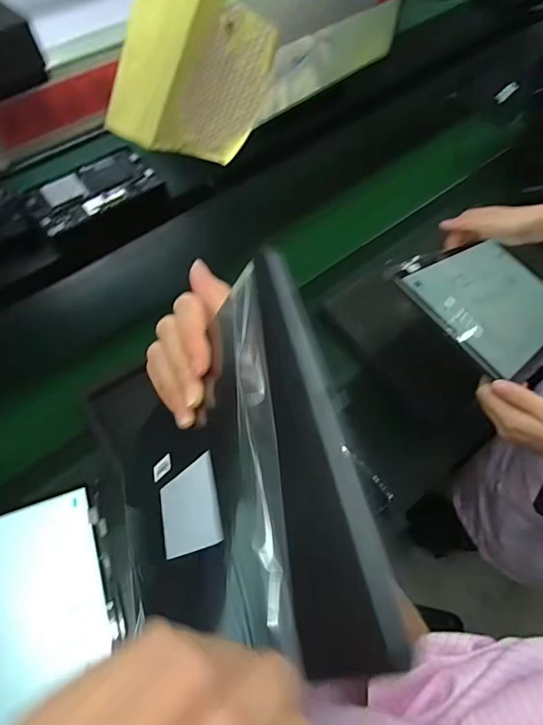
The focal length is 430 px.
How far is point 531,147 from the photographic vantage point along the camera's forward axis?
93.3 centimetres

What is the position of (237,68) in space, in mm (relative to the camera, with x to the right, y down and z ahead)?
(-31, -271, 394)

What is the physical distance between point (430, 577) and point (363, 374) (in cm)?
83.8

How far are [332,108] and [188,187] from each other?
0.503 metres

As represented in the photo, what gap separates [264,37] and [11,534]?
0.651 metres

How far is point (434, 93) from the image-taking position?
3.727 feet

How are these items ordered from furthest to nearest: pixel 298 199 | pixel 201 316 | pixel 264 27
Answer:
pixel 298 199
pixel 264 27
pixel 201 316

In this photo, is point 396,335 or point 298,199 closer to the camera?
point 396,335

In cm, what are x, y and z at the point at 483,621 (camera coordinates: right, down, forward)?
(57.8, 70.4, 116.1)

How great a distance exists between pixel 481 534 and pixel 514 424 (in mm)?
441

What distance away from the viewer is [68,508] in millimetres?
587

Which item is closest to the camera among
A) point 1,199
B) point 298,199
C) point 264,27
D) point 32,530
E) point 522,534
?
point 264,27

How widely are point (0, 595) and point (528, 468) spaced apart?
0.727 meters

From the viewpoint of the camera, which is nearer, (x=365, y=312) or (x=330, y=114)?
(x=365, y=312)

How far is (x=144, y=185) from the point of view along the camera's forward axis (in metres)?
0.914

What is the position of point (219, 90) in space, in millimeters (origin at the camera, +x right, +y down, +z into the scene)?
(-49, -252, 397)

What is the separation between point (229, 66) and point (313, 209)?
2.536ft

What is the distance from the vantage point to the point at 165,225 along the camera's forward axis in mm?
898

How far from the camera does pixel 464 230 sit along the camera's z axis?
1.825ft

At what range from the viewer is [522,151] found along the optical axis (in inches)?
37.57

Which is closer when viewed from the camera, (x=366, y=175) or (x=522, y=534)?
(x=522, y=534)

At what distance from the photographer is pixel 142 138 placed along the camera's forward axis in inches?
14.04

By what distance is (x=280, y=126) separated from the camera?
1.123 metres
